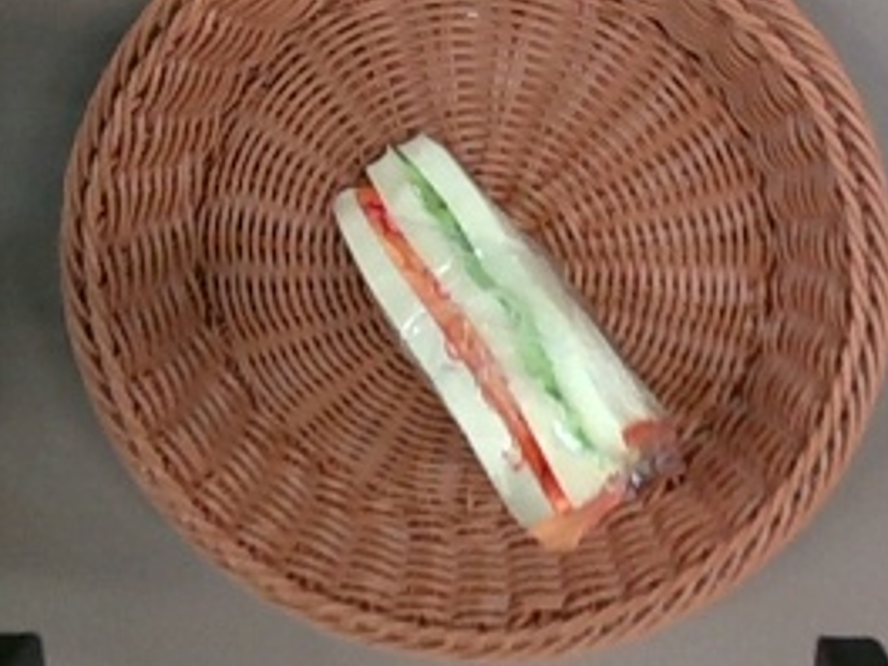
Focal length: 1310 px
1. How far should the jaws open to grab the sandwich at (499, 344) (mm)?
That'd be about 53 mm.
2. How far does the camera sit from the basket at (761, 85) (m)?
About 0.449 m from the camera.
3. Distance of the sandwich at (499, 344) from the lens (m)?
0.421 m or so.
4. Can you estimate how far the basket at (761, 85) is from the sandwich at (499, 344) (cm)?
Estimated: 12.8 cm.
